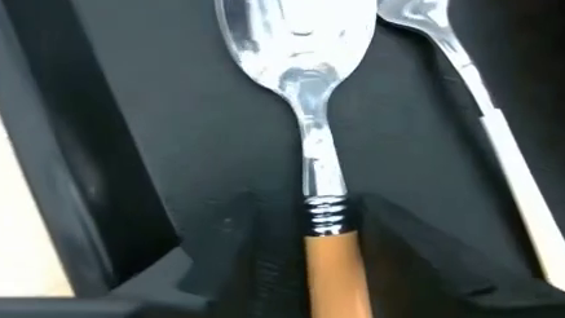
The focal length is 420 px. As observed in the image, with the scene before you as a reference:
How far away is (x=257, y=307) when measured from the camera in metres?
0.109

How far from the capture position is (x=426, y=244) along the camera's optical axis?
2.98 inches

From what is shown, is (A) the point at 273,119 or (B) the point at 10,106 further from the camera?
(A) the point at 273,119

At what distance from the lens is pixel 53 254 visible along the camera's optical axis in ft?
0.353

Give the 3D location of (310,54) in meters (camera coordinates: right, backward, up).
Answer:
(0.007, -0.104, 0.026)

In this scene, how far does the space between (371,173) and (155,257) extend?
0.190 ft

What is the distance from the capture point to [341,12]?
10.4cm

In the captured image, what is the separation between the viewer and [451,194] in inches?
4.45

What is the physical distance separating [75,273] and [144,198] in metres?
0.024

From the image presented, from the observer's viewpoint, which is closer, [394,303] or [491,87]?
[394,303]

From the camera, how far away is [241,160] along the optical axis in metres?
0.113

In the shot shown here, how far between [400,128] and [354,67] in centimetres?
2.0

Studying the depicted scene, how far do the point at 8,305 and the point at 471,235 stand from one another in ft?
0.357

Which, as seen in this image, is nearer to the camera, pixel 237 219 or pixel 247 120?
pixel 237 219

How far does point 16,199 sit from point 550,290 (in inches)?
4.65

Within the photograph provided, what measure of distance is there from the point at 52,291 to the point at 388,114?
9.9 cm

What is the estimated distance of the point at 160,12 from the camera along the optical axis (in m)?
0.113

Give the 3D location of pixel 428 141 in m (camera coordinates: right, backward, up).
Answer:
(0.038, -0.112, 0.005)

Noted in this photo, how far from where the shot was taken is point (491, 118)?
11.0 centimetres

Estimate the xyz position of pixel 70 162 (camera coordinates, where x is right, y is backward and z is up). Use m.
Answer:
(-0.048, -0.093, -0.001)

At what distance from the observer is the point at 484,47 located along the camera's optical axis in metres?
0.118
